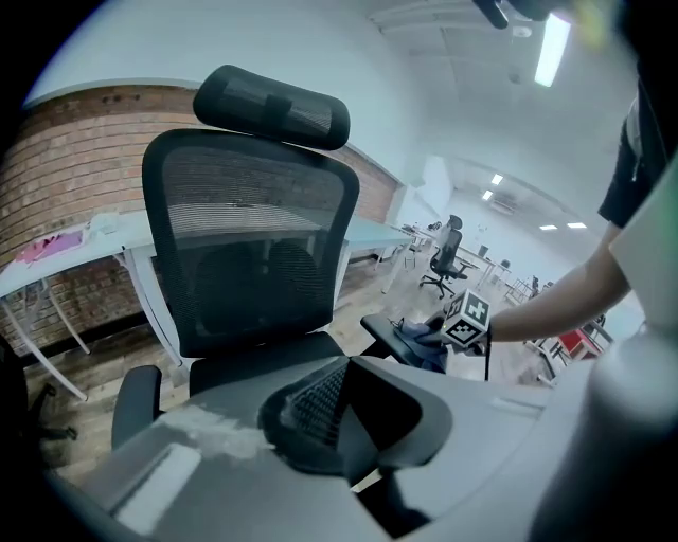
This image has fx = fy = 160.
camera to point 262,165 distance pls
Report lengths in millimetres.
Depth: 272 mm.
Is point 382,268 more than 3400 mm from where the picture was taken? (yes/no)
No.
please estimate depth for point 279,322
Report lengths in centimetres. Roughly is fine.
Approximately 42 cm.
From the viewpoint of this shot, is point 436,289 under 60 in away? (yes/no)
No.
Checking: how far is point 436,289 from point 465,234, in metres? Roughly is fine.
About 3.46 m, straight-line.
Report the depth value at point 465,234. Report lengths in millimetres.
4487 mm or so.
